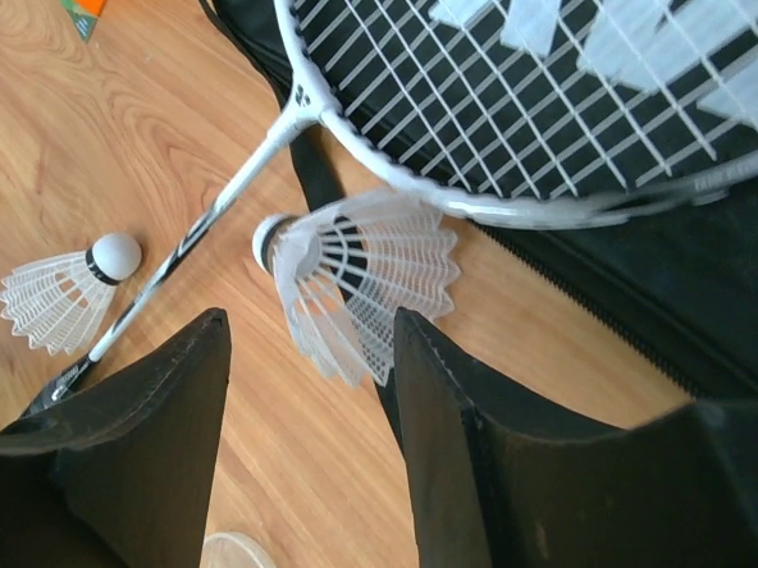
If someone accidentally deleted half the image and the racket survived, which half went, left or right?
left
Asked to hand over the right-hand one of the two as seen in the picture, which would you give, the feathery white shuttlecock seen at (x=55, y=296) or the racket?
the racket
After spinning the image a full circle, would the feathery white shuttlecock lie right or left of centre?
left
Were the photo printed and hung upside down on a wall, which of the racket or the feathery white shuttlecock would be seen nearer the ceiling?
the feathery white shuttlecock
